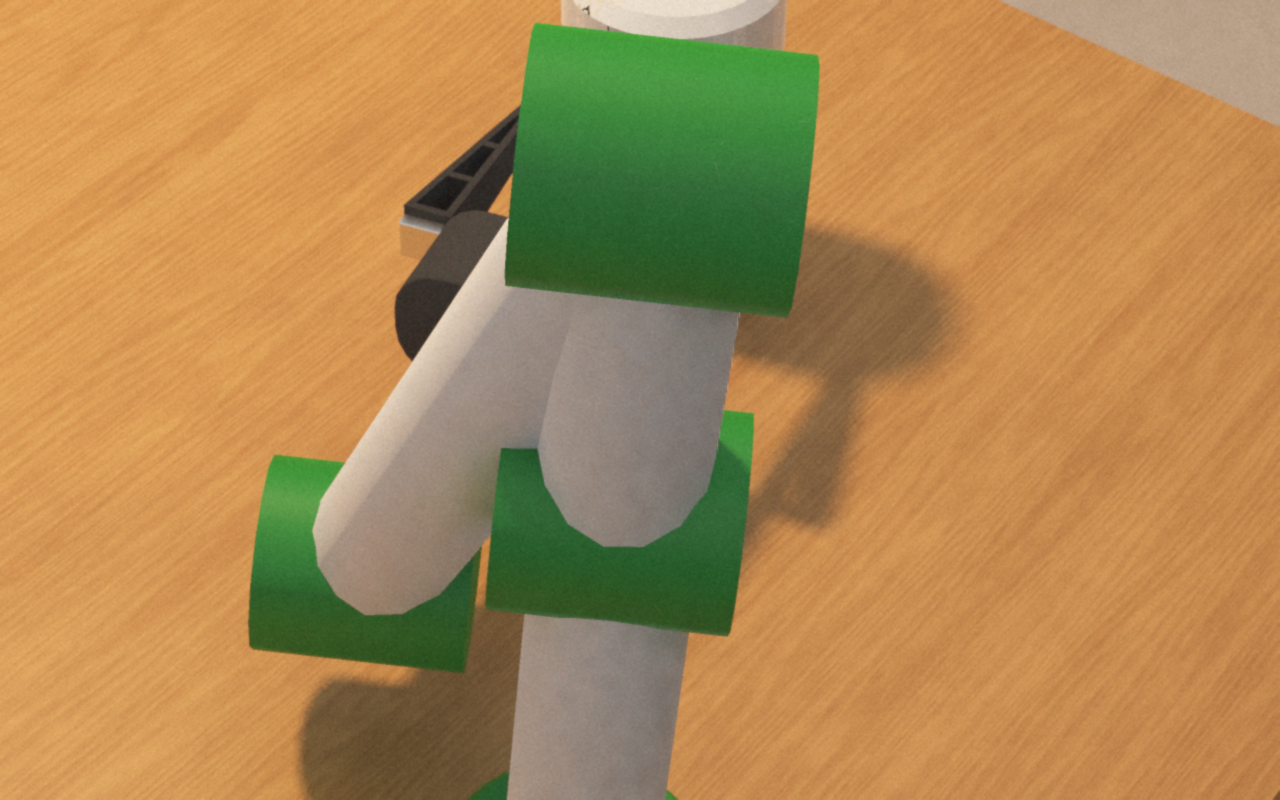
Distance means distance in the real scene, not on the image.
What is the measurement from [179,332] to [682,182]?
54.1 centimetres

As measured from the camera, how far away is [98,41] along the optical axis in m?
1.444

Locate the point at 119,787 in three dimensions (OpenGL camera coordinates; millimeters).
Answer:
(-180, -134, -1123)

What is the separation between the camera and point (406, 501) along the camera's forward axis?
3.271 ft

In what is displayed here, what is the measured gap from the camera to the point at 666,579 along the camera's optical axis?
94.4cm

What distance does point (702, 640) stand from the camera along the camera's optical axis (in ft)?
3.940

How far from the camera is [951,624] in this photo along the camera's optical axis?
3.999 feet

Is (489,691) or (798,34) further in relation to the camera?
(798,34)

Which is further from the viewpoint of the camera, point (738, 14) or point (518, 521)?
point (738, 14)

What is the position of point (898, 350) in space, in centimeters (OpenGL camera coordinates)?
(10.6, 2.0, -133.5)

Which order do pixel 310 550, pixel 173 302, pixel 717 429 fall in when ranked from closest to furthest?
pixel 717 429, pixel 310 550, pixel 173 302

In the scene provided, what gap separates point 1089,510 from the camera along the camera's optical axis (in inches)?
50.11

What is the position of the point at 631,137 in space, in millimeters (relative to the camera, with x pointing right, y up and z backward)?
(-2, 64, -798)

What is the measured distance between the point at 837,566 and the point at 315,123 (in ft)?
1.097

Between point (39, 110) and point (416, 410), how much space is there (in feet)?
1.638

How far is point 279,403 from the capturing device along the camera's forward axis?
1.277 meters

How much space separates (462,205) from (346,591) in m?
0.220

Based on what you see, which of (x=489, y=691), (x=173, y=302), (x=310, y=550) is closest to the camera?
(x=310, y=550)

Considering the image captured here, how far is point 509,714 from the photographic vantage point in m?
1.165

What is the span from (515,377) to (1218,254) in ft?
1.899

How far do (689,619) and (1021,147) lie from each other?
21.46 inches

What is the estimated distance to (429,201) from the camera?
125.0cm
